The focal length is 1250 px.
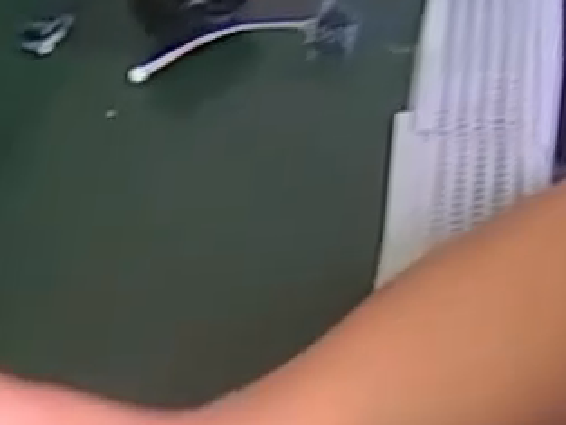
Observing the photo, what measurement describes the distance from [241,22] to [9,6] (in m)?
0.13

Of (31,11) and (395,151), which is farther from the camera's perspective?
(31,11)

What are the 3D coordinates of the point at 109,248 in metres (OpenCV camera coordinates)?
(-0.081, 0.017, 0.580)

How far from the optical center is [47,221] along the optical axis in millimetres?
570

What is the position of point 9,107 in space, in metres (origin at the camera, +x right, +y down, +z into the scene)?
(-0.129, -0.050, 0.581)

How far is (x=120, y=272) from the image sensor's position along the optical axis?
0.58m

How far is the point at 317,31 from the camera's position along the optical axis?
57.7 centimetres

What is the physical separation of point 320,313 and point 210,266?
0.06 m

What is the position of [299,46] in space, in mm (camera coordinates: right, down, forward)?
(8, -77, 580)

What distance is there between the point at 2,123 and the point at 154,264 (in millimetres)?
98

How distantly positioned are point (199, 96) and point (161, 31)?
0.116ft

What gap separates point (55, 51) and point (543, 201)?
26.6 centimetres

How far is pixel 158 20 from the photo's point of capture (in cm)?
57.8

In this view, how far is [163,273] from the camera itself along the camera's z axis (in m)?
0.59

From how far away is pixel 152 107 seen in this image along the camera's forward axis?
575 millimetres

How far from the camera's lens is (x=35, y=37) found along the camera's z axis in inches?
23.87

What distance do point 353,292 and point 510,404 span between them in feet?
0.70

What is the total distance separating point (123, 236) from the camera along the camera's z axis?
581 mm

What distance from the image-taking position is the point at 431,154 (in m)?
0.54
